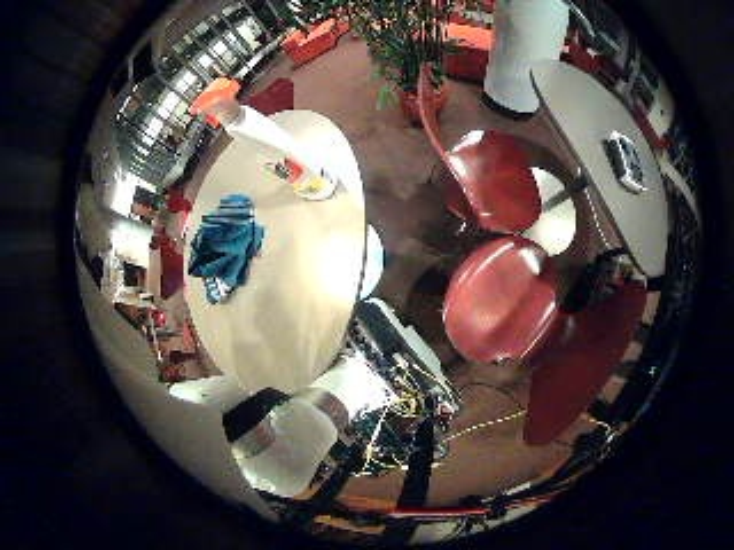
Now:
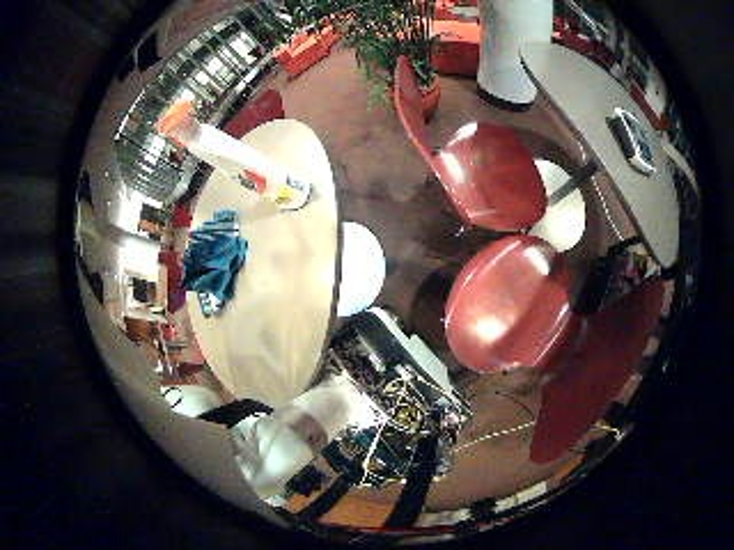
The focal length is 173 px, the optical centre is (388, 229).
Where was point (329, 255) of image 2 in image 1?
[354, 247]
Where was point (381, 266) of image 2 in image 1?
[379, 259]
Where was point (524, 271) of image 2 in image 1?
[517, 271]
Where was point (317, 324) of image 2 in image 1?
[339, 314]
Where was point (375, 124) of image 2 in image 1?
[379, 121]
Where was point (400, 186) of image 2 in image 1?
[401, 184]
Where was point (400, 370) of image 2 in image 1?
[398, 358]
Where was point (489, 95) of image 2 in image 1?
[492, 101]
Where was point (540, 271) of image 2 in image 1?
[531, 271]
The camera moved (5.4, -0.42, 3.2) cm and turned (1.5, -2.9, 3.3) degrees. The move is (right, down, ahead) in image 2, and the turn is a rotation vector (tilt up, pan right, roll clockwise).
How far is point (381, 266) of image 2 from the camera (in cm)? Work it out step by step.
In image 1: (379, 259)
Lens distortion: small
With the camera's turn undone = (379, 259) rotated by (-1.5, 2.9, -3.3) degrees = (390, 264)
Shift in x = 390 − 381 = 9 px, too small to triangulate
Estimated depth ≈ 99.5 cm
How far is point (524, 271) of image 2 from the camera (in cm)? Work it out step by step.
In image 1: (517, 271)
Lens distortion: too large to triangulate
Estimated depth ≈ 50.4 cm
